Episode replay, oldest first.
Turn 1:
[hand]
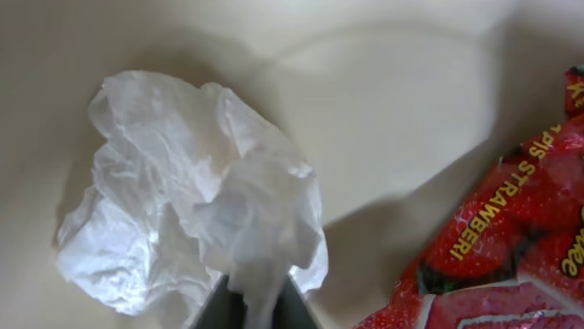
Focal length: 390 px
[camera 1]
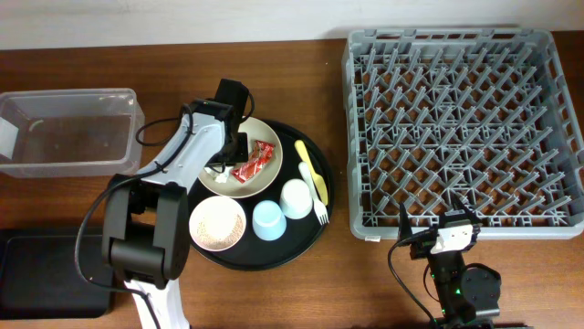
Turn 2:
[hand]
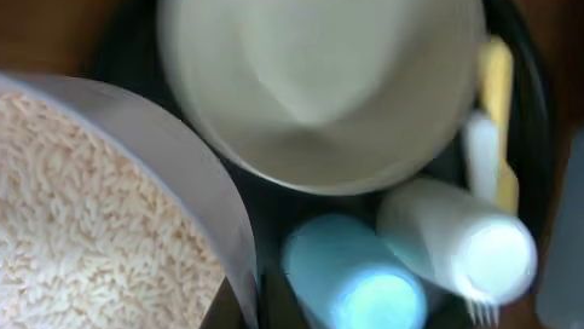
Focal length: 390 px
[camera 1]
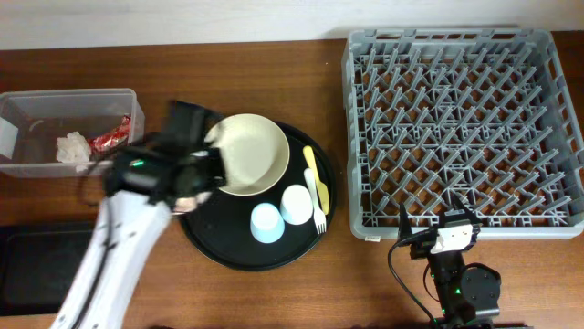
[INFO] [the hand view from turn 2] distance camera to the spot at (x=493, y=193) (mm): 321
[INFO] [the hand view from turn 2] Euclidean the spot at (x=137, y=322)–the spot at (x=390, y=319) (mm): 155
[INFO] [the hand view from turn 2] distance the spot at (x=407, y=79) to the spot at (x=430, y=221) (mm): 97
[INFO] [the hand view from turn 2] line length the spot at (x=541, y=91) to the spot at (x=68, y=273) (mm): 344
